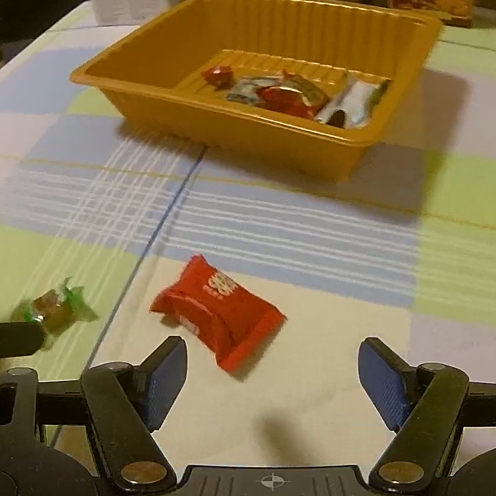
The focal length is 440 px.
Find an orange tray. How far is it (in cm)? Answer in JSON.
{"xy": [261, 34], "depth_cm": 43.8}
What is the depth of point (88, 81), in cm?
32.4
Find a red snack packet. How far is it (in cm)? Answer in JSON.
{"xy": [232, 320], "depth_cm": 22.8}
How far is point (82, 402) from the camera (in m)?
0.080
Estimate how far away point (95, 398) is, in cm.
7.7
